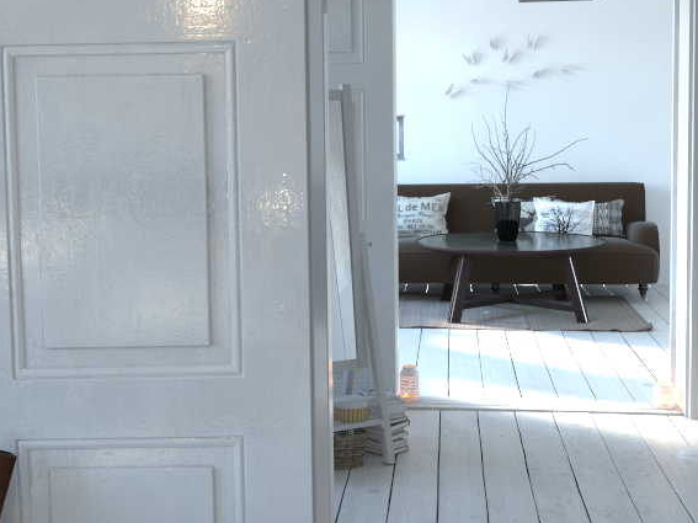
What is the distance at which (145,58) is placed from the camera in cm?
192

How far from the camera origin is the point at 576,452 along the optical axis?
4.51m

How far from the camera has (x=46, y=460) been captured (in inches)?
78.6

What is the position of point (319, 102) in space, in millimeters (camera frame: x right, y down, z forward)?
(-59, -316, 2158)

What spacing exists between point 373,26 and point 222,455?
3196mm

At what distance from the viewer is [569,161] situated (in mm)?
8878

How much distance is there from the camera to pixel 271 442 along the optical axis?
201cm

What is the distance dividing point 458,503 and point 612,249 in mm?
4460

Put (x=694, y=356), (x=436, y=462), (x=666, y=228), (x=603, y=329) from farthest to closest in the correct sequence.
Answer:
(x=666, y=228)
(x=603, y=329)
(x=694, y=356)
(x=436, y=462)

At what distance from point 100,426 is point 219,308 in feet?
1.02

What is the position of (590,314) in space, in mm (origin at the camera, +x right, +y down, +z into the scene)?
(1633, 355, 7607)

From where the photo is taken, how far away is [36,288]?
1.96 m

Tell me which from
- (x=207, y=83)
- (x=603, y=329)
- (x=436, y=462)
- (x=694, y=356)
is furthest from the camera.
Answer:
(x=603, y=329)

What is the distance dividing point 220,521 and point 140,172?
0.66 meters

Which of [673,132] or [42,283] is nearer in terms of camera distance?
[42,283]

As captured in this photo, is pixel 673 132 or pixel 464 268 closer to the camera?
pixel 673 132

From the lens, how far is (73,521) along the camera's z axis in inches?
78.9

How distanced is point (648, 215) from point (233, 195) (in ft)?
24.3

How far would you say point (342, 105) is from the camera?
4350 millimetres

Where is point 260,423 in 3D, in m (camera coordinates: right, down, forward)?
(-0.16, 0.30, 2.00)

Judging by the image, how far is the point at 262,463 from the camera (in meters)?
2.02

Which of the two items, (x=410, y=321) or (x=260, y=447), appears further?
(x=410, y=321)

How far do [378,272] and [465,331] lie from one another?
85.6 inches
